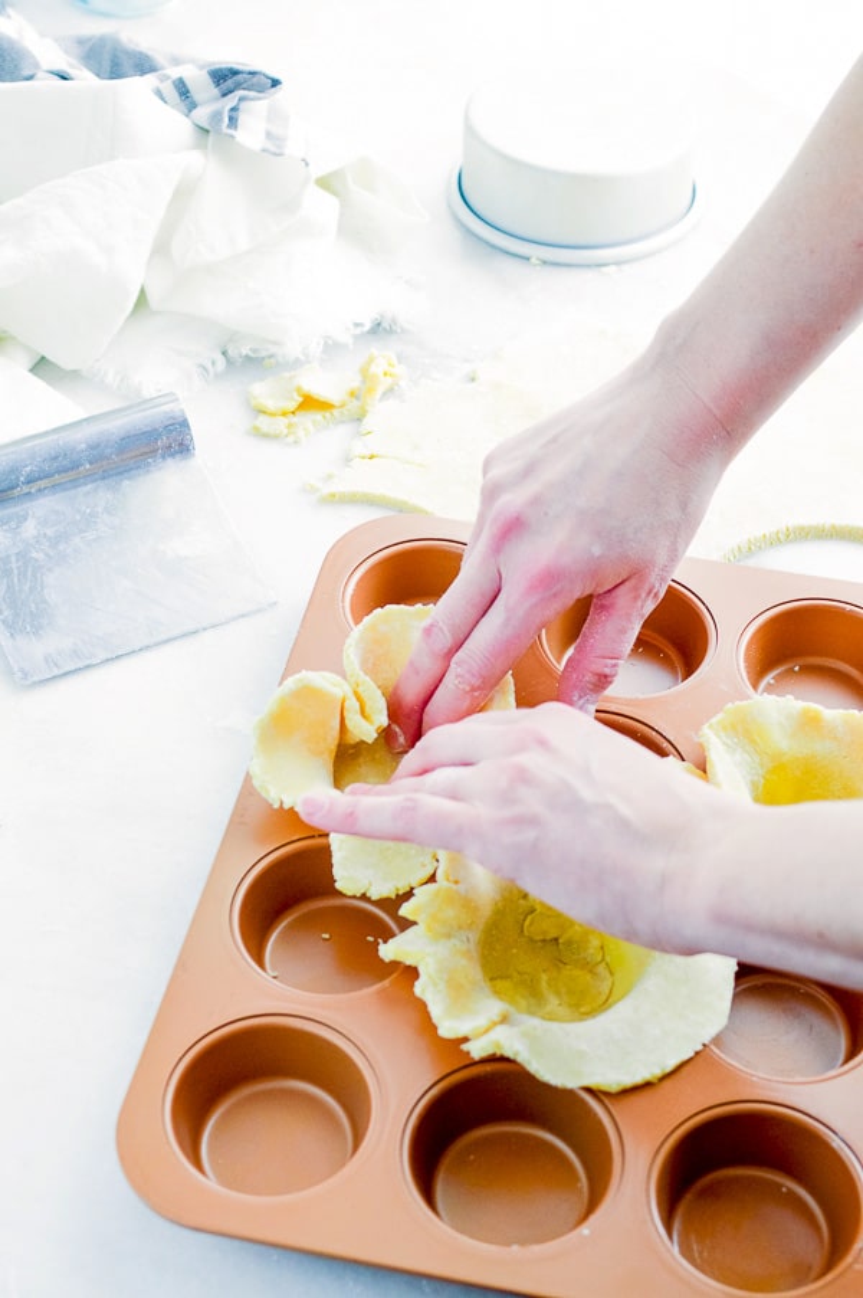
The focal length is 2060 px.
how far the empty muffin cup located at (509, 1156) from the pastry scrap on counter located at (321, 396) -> About 15.7 inches
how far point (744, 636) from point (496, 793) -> About 8.3 inches
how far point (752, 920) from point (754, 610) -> About 10.2 inches
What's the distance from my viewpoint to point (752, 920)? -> About 22.3 inches
